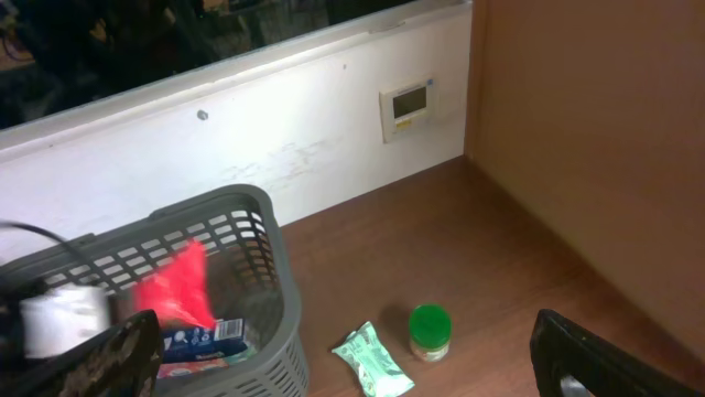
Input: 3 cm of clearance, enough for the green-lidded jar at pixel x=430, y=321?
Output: No.
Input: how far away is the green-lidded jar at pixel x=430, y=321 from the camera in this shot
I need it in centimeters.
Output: 55.8 cm, roughly.
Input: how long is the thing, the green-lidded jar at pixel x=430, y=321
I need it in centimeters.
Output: Roughly 9.2 cm.
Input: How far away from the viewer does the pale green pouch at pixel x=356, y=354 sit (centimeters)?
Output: That's 58.9 cm.
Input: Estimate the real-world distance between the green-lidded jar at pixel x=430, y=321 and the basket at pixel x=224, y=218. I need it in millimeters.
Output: Best guess: 371 mm.
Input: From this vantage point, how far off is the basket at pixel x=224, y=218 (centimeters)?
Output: I'd estimate 59.2 cm.
